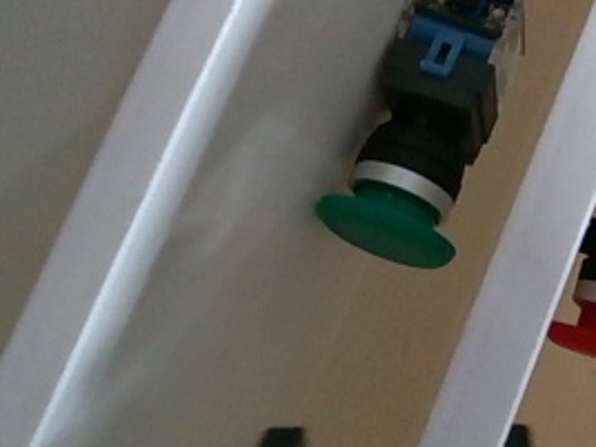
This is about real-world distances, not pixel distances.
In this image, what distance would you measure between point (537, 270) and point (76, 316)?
2.81 inches

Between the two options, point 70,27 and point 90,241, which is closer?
point 90,241

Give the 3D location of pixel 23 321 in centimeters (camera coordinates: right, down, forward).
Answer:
(-4.2, 1.5, 14.6)

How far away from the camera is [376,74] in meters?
0.215

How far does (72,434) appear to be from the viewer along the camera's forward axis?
151 millimetres

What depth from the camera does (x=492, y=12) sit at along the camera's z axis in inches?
8.24

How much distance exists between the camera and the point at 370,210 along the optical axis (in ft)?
0.681

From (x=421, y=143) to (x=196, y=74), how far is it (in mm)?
81

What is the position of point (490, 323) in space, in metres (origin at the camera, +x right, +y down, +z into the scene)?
(0.029, 0.015, 0.130)

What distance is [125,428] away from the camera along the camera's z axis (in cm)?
16.8

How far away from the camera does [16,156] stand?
214mm

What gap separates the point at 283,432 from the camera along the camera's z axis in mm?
167

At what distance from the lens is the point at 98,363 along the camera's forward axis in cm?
15.1

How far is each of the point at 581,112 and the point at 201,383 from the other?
4.01 inches

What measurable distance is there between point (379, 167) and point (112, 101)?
0.072 metres

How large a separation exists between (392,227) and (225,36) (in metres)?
0.081

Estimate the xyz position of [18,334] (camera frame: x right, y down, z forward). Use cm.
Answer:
(-4.2, 1.7, 14.6)

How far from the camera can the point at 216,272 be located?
17.9 centimetres

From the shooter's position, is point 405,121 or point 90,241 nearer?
point 90,241

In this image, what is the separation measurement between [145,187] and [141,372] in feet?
0.131
